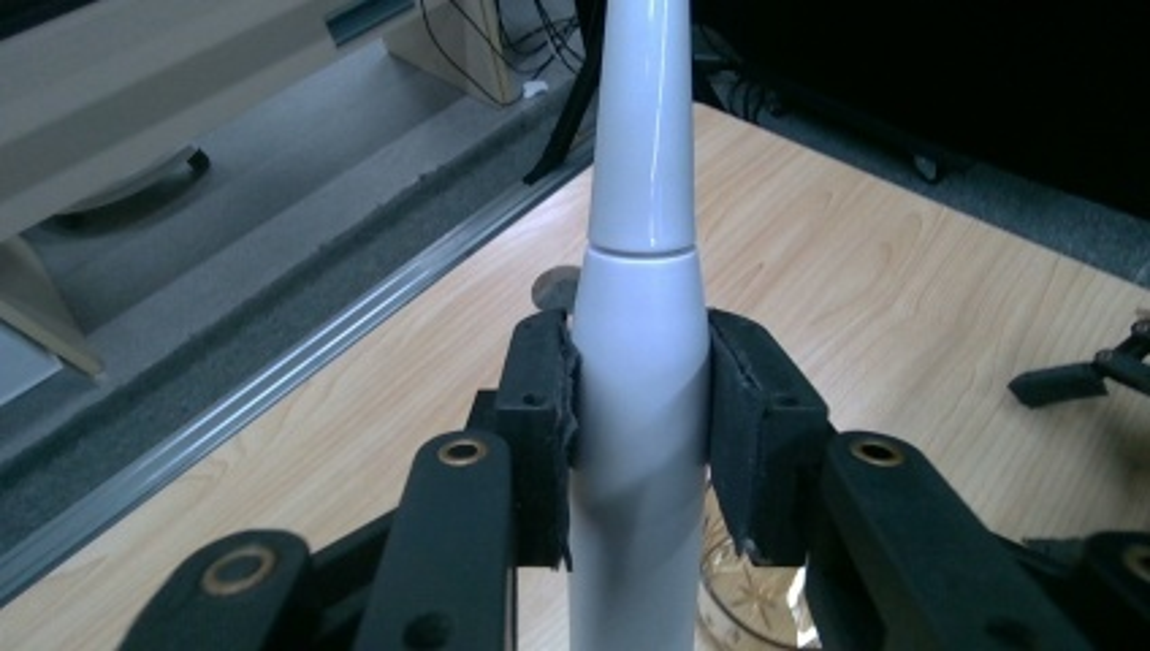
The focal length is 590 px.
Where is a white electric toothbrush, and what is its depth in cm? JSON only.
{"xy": [641, 305], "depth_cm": 8.8}
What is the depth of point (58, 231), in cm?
153.1
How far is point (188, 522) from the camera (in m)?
0.368
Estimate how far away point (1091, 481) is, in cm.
32.1
